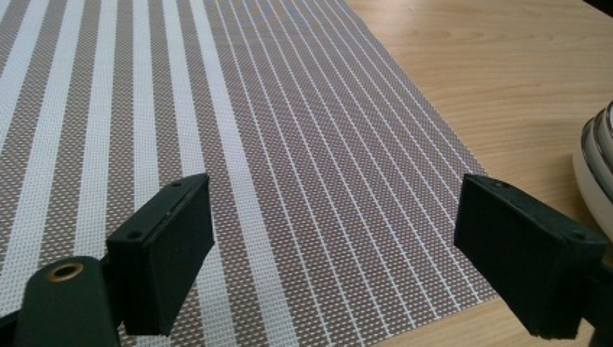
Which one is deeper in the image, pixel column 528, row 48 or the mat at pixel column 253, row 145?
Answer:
Pixel column 528, row 48.
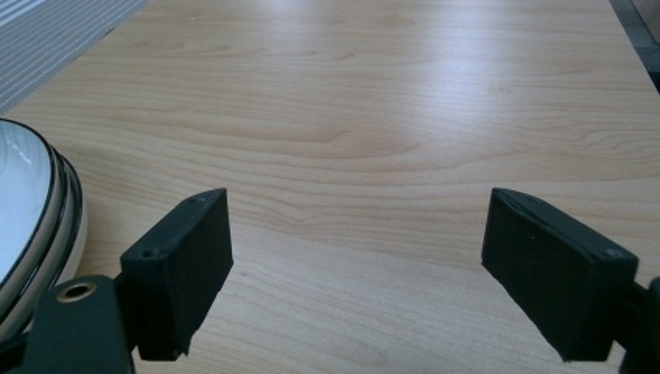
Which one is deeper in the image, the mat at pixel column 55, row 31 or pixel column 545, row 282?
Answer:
The mat at pixel column 55, row 31.
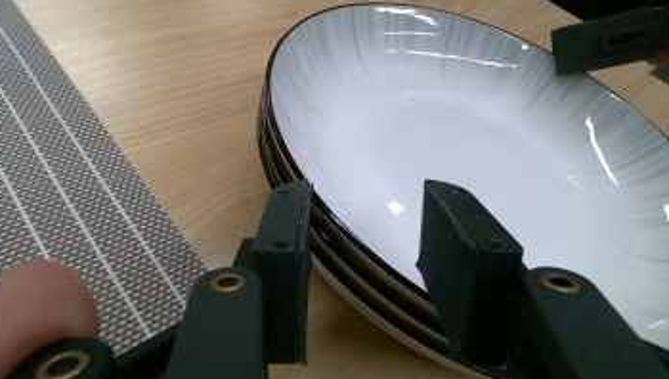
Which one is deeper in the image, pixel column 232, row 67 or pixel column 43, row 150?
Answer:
Pixel column 232, row 67.
